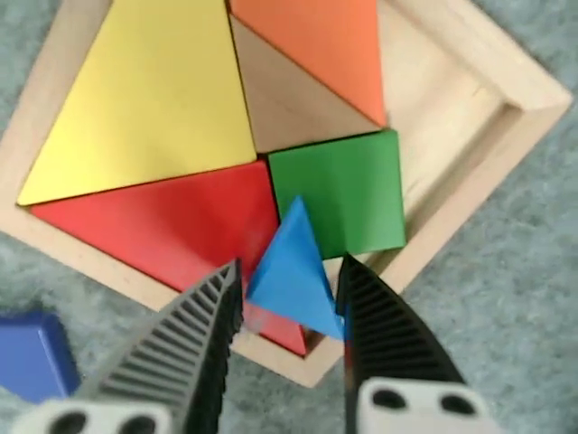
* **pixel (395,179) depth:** 0.108 metres.
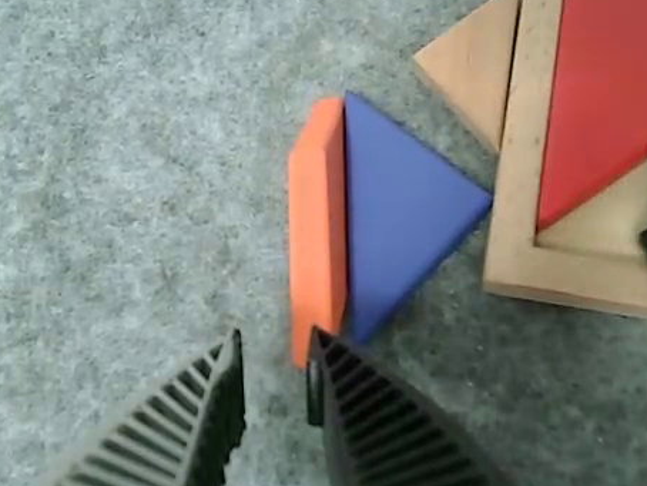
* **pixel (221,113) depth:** 0.172 metres.
